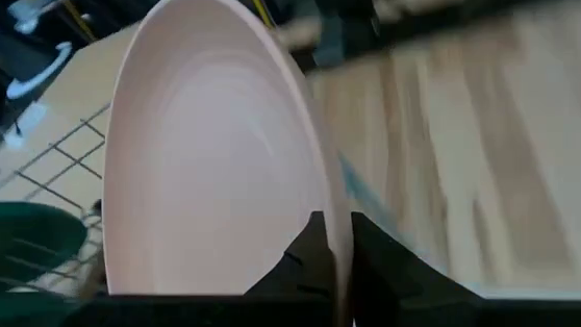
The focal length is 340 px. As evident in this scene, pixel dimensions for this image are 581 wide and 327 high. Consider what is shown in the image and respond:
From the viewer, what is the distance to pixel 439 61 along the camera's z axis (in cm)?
47.8

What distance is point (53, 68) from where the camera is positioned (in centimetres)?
172.6

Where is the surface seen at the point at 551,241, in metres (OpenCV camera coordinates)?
(0.232, 0.069, 0.288)

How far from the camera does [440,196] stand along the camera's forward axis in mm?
358

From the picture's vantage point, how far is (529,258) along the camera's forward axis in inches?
11.29

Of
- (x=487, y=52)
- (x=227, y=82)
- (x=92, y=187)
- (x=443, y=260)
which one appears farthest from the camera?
(x=92, y=187)

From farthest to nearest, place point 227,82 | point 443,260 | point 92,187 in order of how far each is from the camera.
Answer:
1. point 92,187
2. point 443,260
3. point 227,82

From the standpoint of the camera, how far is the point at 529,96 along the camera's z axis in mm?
385

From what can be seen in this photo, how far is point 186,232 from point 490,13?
0.534 metres

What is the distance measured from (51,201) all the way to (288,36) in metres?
0.617

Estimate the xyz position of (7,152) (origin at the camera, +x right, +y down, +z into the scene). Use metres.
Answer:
(-0.871, -0.033, 1.053)

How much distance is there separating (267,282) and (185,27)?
0.430ft

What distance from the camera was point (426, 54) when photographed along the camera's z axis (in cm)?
49.7

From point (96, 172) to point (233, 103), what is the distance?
681 mm

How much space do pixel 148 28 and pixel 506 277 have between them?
1.081 ft

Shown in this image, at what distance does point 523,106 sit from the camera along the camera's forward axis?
1.248 feet

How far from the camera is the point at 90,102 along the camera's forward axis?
0.996m

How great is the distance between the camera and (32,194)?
2.616 feet

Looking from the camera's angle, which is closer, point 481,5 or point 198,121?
point 198,121

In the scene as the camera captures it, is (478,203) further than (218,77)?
Yes

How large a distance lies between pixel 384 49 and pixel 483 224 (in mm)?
334

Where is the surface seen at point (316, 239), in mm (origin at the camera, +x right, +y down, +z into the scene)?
(6, 19, 84)

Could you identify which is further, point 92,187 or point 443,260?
point 92,187
